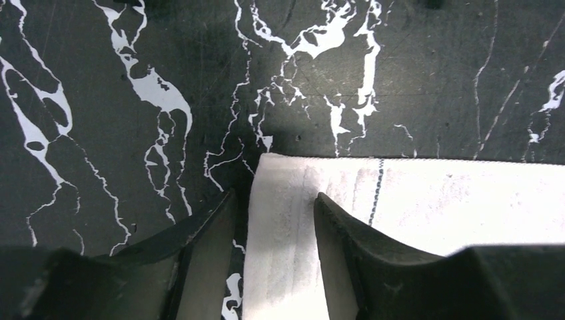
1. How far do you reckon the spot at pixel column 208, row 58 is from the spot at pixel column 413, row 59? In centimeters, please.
9.9 centimeters
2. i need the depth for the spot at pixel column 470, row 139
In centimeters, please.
15.5 centimeters
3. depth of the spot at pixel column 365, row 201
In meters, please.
0.157 meters
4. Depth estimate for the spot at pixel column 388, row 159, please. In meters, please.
0.152 meters
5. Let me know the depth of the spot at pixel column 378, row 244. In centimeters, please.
8.3 centimeters
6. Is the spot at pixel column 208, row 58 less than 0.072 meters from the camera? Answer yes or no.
no
